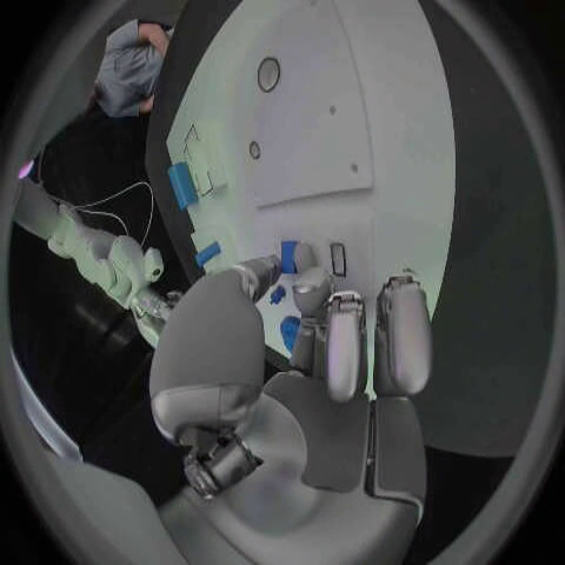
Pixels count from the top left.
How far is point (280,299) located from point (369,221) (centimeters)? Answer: 12.5
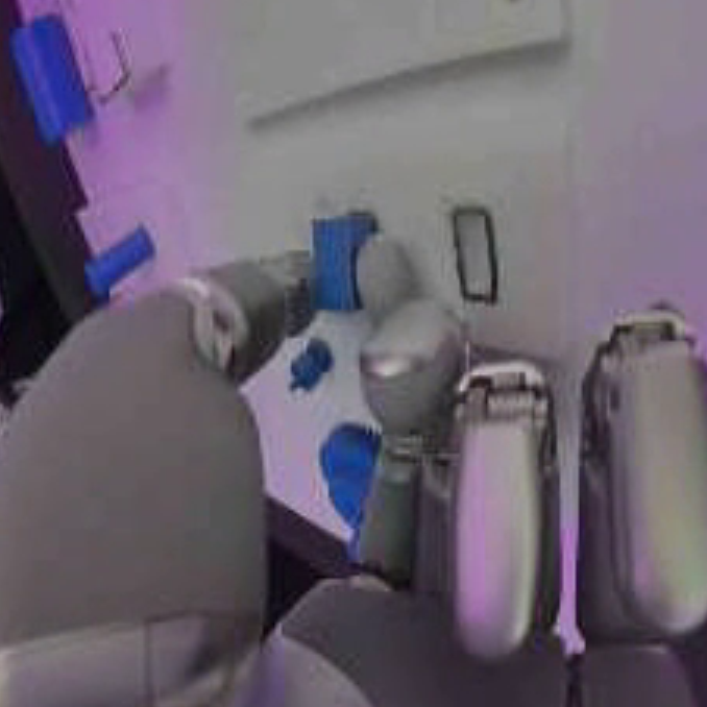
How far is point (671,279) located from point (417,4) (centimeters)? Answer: 8.1
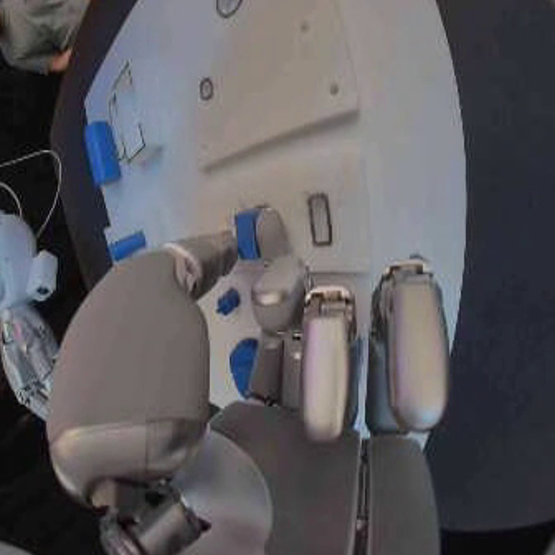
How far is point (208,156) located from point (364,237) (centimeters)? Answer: 10.9
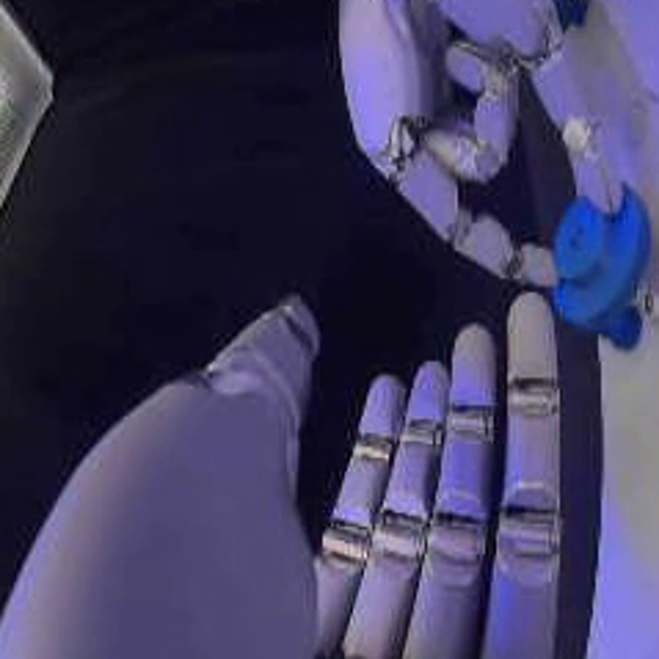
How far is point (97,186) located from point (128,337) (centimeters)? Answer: 43.0
